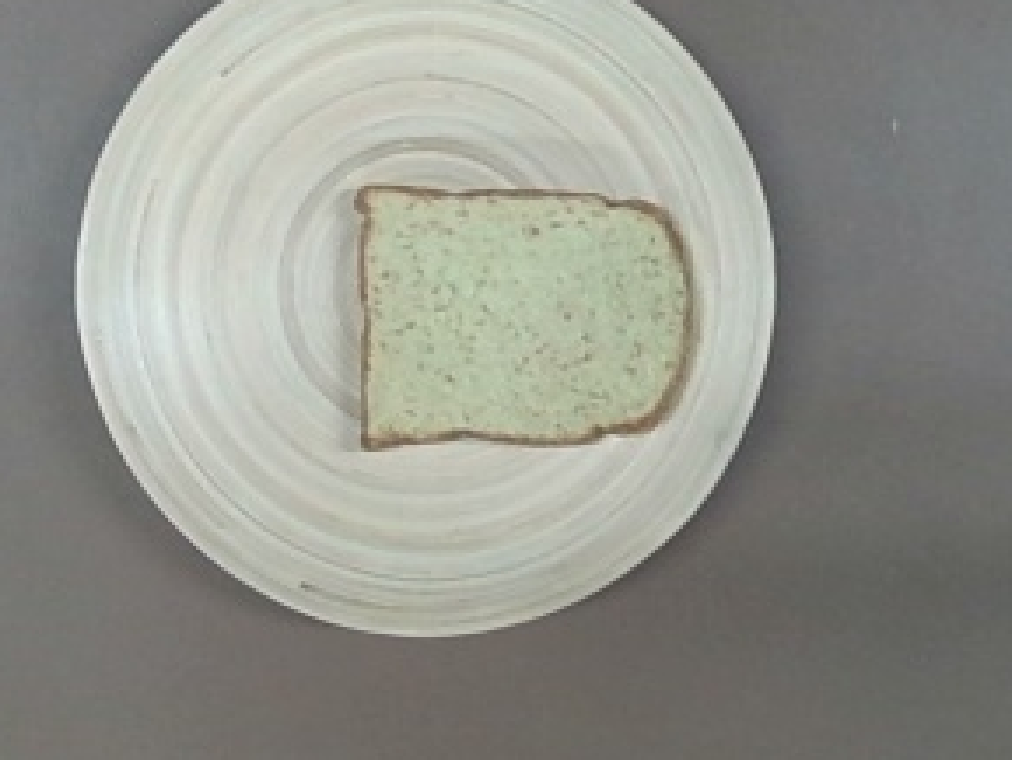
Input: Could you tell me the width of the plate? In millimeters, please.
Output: 304
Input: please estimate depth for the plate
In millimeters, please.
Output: 600
